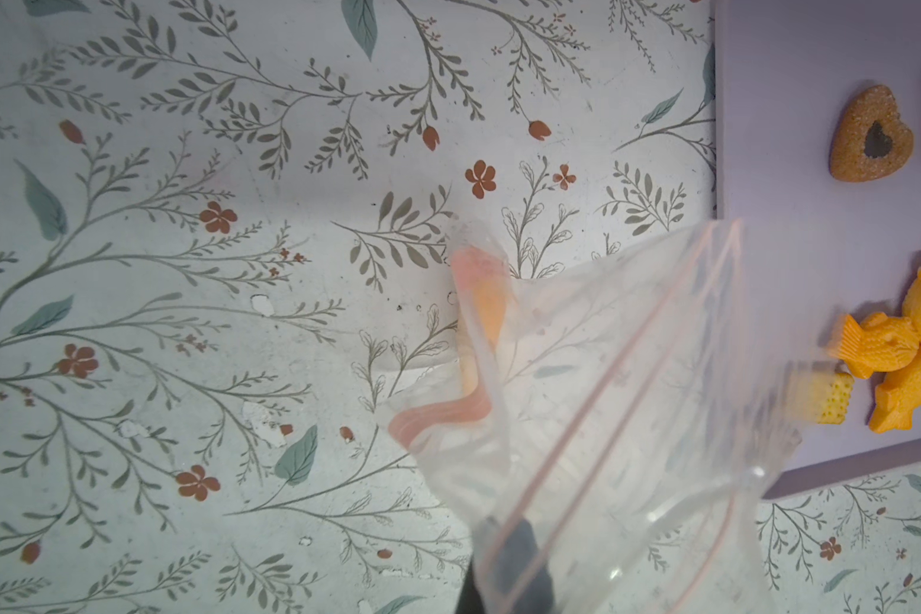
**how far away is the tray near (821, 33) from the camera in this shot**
approximately 0.221 m

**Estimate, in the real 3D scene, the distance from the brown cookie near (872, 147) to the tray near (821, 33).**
approximately 0.067 m

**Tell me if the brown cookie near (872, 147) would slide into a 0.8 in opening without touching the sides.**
no

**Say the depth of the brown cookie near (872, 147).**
approximately 0.228 m

